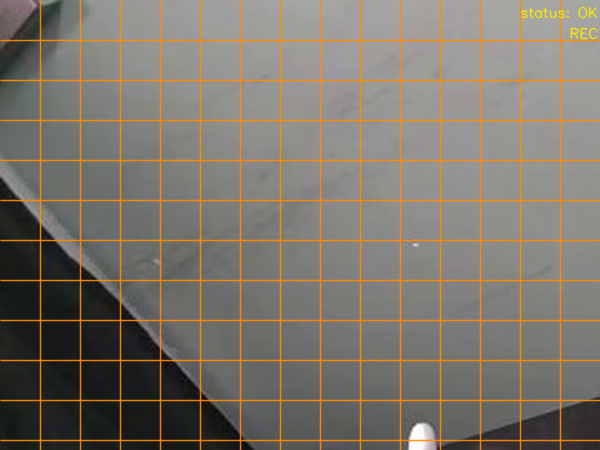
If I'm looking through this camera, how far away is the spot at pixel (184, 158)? 33.9 in
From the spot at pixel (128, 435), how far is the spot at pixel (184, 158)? 15.4 in
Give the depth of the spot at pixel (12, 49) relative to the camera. 33.8 in
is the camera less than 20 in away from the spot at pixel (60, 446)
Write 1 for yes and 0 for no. 0
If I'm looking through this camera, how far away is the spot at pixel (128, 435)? 39.4 in
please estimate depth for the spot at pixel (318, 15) 28.0 in
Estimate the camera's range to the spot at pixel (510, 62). 25.8 in
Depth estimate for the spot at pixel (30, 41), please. 34.3 in
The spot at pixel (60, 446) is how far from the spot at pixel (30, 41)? 19.9 in
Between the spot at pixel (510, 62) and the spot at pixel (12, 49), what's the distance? 22.0 in
